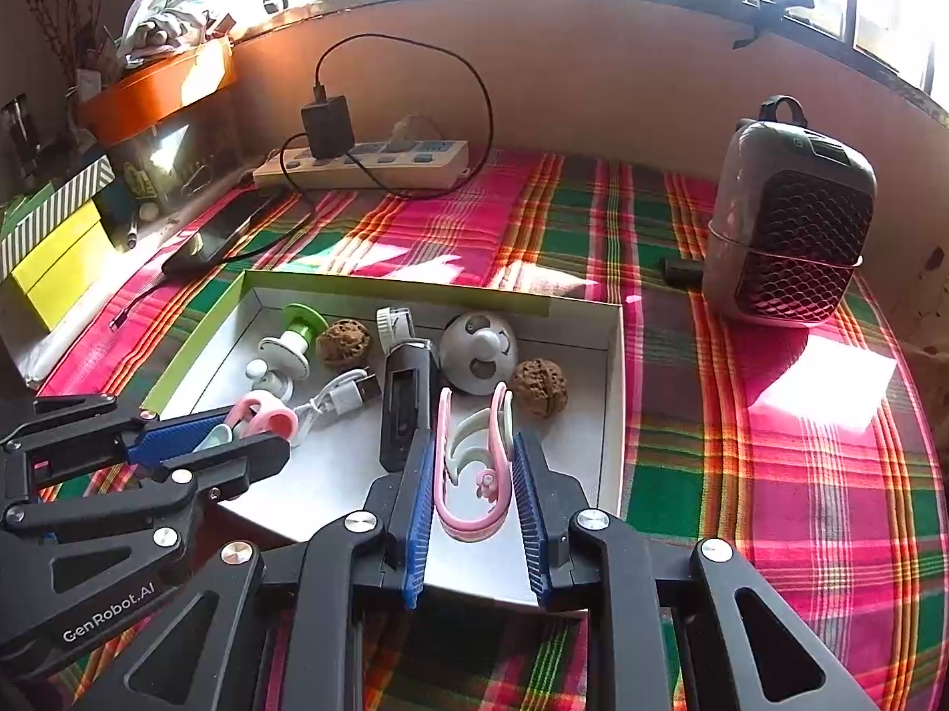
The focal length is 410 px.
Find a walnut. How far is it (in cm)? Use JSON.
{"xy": [538, 384], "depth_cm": 18.5}
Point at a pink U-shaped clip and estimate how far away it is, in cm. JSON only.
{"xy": [493, 480], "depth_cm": 10.9}
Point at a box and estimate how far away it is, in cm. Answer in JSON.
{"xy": [326, 477], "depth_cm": 18.4}
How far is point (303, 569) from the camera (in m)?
0.06
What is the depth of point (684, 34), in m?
0.28
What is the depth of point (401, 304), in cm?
23.6
